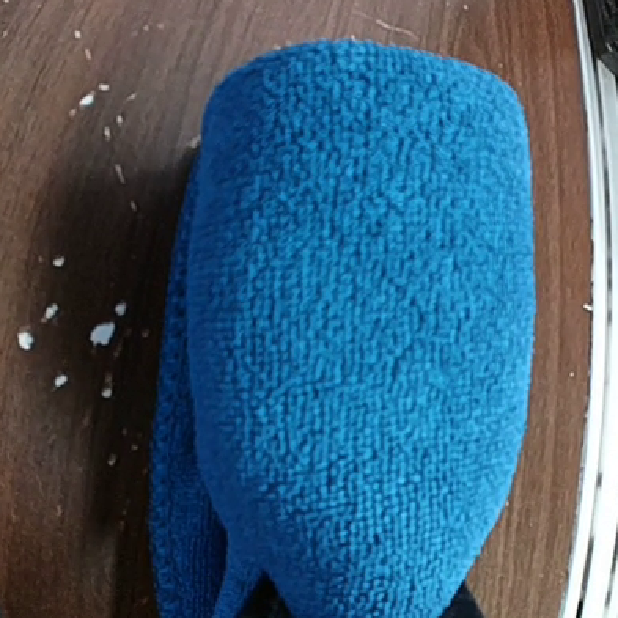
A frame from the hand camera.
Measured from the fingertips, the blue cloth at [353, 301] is 6.0 centimetres away.
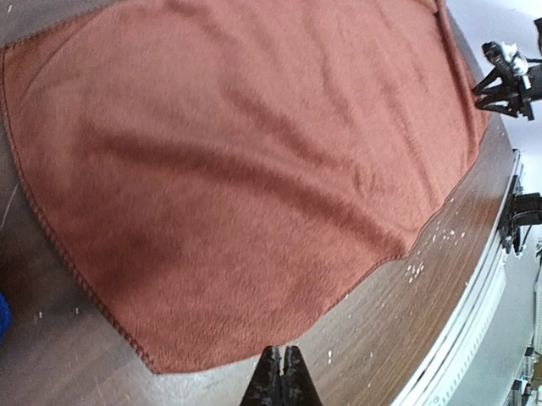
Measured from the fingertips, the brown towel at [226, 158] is 12.9 centimetres away.
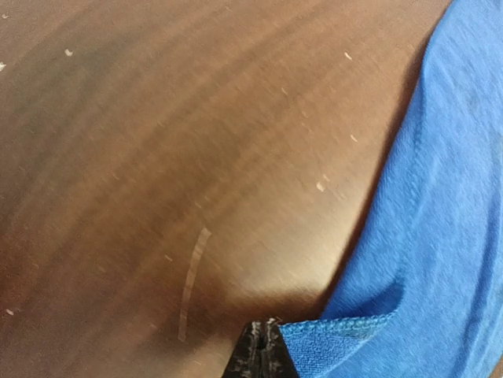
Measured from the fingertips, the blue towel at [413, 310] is 10.4 centimetres away.
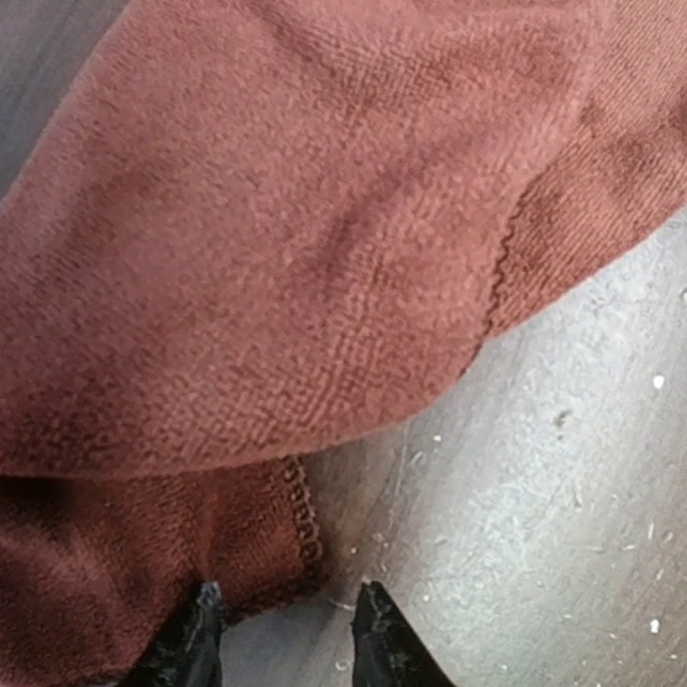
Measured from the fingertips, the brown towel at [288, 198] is 8.0 centimetres away.
